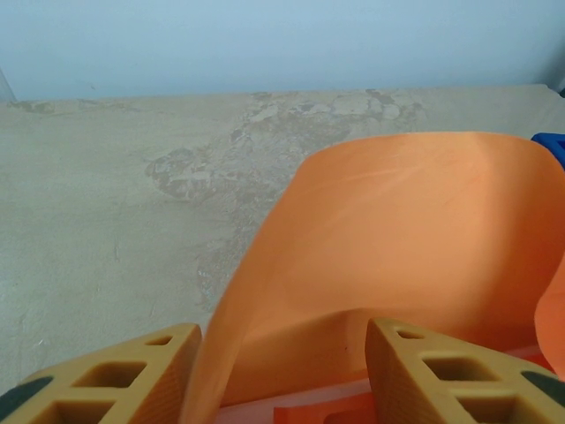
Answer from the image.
Question: What depth does the camera see pixel (290, 76) at? (in mm) Just the number.
Answer: 536

Question: What depth does the camera see pixel (240, 255) at? (in mm) Just the number.
Answer: 294

Question: What depth does the camera see pixel (505, 358) at? (in mm) Just the number.
Answer: 68

Question: What depth does the camera see pixel (44, 242) at? (in mm) Just the number.
Answer: 282

